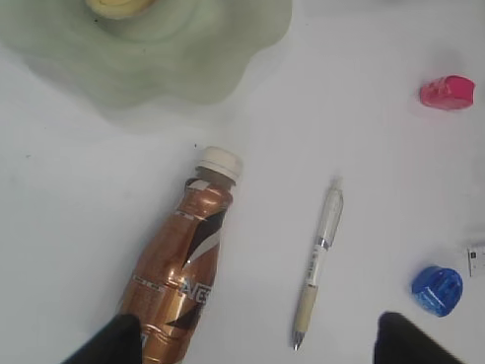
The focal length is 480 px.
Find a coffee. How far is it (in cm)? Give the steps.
Location: (181, 281)
Endpoints: (146, 246), (215, 274)
Size in pixels = √((215 − 146)² + (274 − 246)²) = 74 px
Actual size ≈ 5.3 cm
Distance = focal length × actual size ÷ size in pixels = 480 × 5.3 ÷ 74 = 34.4 cm
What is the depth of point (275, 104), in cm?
40.3
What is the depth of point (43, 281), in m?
0.361
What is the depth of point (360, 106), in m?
0.420
